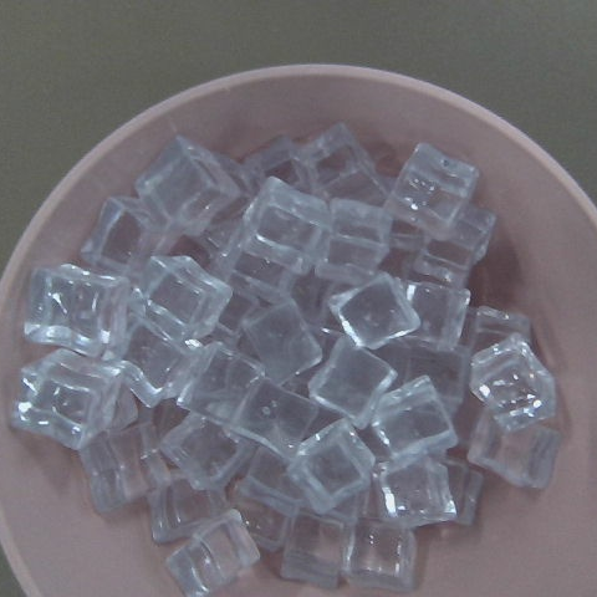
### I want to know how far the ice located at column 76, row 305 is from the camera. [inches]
roughly 6.8 in

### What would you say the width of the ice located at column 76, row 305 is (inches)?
roughly 1.1 in

